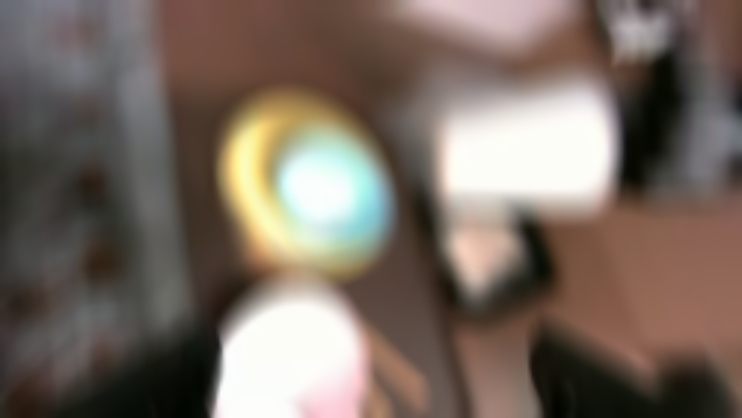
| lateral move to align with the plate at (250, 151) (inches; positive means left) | 5 |
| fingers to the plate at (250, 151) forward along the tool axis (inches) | 11 |
